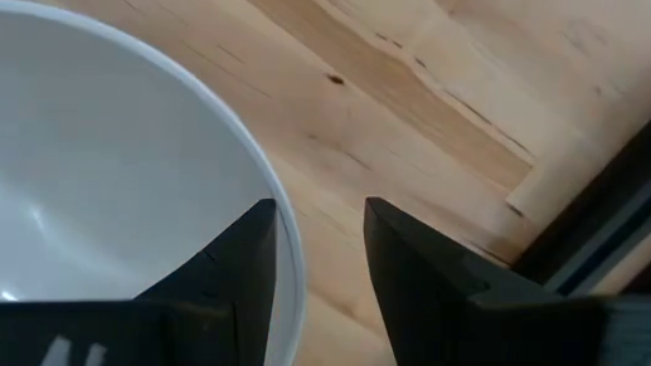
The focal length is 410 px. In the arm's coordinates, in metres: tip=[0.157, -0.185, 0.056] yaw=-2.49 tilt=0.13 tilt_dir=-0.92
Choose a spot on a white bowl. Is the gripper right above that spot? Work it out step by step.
White bowl: at (71, 165)
Going straight down, the gripper lands at: (311, 155)
Gap right in the picture ≈ -0.101 m
Gap up in the picture ≈ -0.002 m
Picture right, in the arm's axes = (cos(yaw), sin(yaw)) = (cos(-2.49), sin(-2.49)) = (-0.795, -0.606)
Picture up, in the arm's axes = (-sin(yaw), cos(yaw)) = (0.606, -0.795)
Move = gap right * picture right + gap up * picture up = -0.101 * (-0.795, -0.606) + (-0.002) * (0.606, -0.795) = (0.079, 0.063) m
Goal = tip + move = (0.157, -0.185) + (0.079, 0.063) = (0.236, -0.122) m
Distance to move = sqrt(0.079^2 + 0.063^2) = 0.101 m
Lined up (within 0.02 m)? 0.101 >= 0.02, so no
